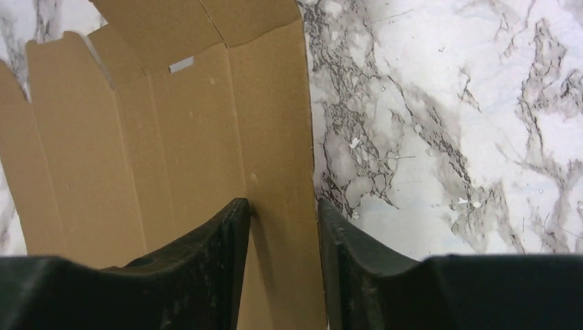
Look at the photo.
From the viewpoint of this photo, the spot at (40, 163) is two hundred forty-one millimetres away.
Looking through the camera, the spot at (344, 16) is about two hundred thirty-eight millimetres away.
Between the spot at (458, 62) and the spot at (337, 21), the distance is ninety-seven millimetres.
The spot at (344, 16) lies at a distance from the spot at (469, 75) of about one hundred five millimetres.
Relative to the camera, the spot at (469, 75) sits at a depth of two hundred thirteen millimetres.
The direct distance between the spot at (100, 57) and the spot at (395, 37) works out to two hundred nine millimetres.
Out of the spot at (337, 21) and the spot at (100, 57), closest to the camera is the spot at (100, 57).
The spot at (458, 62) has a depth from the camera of two hundred fifteen millimetres.
